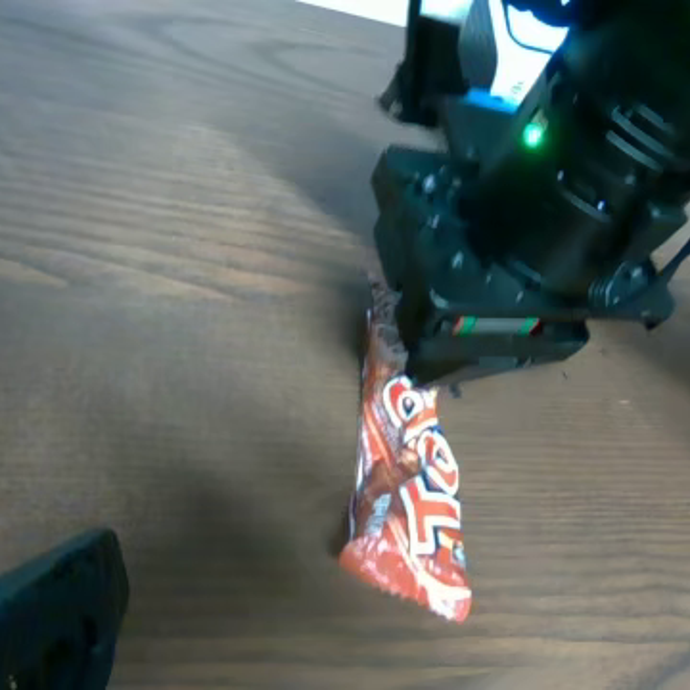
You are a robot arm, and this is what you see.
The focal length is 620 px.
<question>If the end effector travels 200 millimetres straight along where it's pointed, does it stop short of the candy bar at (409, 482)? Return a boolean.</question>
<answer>False</answer>
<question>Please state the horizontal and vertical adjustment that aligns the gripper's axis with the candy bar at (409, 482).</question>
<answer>Shift 5 millimetres left and 84 millimetres down.</answer>
